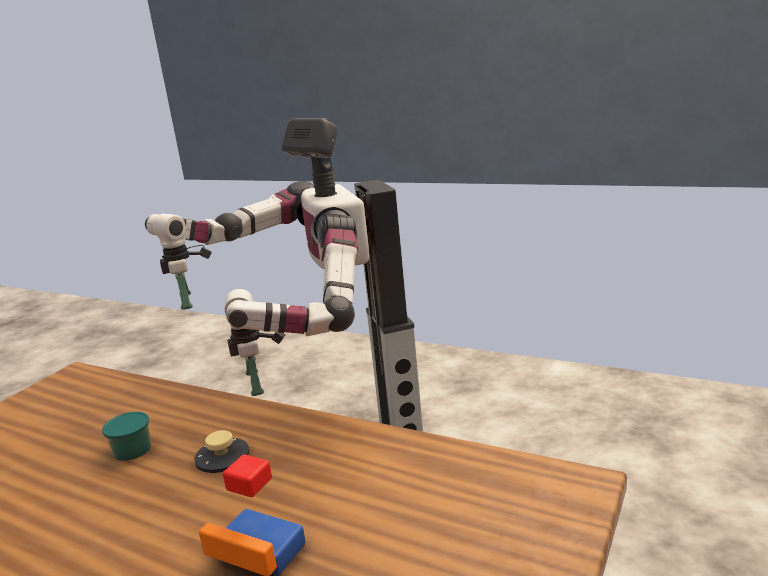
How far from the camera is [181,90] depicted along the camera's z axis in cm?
927.9

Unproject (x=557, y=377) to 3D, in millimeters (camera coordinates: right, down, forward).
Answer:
(895, 462, 3458)

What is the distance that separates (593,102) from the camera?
22.512ft

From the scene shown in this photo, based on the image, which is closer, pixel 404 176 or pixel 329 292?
pixel 329 292

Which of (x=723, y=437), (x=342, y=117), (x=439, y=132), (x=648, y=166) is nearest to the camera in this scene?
(x=723, y=437)

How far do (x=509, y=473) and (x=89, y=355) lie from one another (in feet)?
11.578

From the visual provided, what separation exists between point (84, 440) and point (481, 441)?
1743mm

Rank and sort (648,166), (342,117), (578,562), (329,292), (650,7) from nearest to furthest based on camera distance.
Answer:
(578,562), (329,292), (650,7), (648,166), (342,117)

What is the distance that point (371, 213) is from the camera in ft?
6.514

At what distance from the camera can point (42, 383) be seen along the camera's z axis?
2153mm

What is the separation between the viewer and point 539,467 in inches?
59.40

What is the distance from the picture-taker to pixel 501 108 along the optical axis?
7.320 metres

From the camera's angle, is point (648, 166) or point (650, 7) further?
point (648, 166)

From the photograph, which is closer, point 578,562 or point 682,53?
point 578,562

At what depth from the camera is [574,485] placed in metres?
1.440

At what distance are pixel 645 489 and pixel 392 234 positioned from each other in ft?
4.852

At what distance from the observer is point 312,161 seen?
77.14 inches

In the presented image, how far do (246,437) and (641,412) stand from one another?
2.056 metres

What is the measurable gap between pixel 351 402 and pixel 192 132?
711.4 cm

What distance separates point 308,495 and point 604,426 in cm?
191.6

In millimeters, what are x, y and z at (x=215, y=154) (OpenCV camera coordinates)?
(-2366, -1875, 9412)

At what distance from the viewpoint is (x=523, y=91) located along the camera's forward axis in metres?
7.145

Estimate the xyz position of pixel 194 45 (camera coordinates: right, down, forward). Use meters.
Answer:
(-2.517, -3.221, 8.903)
